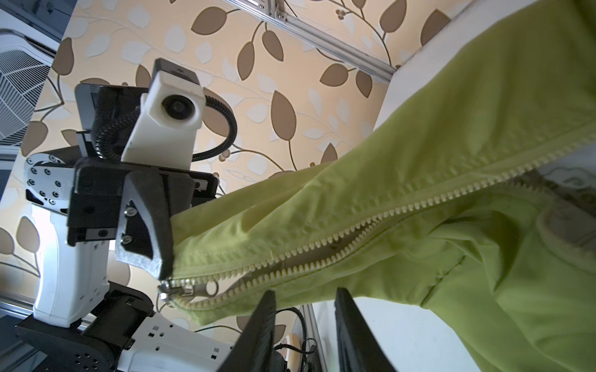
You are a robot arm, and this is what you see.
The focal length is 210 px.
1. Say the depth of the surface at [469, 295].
20 cm
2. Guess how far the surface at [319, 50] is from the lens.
69 cm
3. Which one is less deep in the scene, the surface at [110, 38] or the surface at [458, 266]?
the surface at [458, 266]
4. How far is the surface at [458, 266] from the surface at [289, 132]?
56 cm
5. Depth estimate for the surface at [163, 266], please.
13 cm
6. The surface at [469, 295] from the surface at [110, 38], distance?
98 cm
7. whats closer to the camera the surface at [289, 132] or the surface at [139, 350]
the surface at [139, 350]
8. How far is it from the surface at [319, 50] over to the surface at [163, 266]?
73 cm
